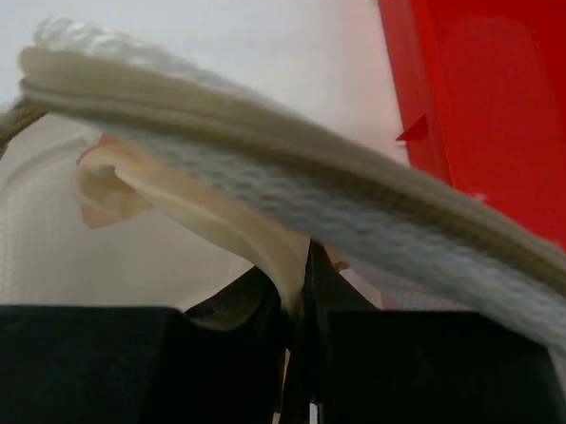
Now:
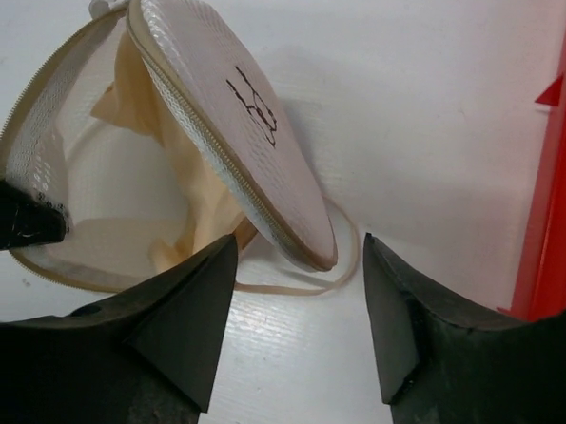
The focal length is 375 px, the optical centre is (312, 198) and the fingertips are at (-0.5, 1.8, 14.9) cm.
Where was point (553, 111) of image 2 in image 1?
[409, 145]
